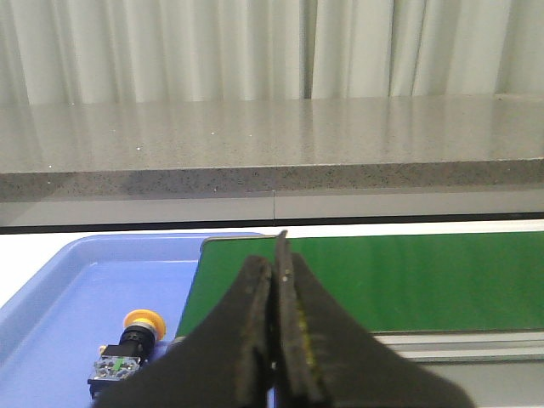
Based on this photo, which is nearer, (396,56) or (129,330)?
(129,330)

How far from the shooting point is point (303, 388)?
2.52 inches

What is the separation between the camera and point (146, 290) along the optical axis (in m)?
0.464

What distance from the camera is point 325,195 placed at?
2.002 feet

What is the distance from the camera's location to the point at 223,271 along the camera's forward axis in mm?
384

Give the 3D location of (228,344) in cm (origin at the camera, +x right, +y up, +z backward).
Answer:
(-0.8, -2.8, -7.3)

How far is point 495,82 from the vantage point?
43.32 inches

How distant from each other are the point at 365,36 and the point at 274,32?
232mm

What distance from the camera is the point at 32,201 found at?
1.962 feet

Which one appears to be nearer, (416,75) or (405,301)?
(405,301)

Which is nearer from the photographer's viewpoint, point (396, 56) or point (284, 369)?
point (284, 369)

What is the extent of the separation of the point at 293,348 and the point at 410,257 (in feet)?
1.127

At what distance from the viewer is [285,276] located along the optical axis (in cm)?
10.0

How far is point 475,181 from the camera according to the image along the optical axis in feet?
1.974

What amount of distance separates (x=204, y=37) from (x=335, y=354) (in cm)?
108.5

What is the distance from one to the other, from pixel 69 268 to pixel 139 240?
0.269 feet

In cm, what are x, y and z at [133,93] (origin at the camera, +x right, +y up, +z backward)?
(-36.9, 24.1, -110.6)
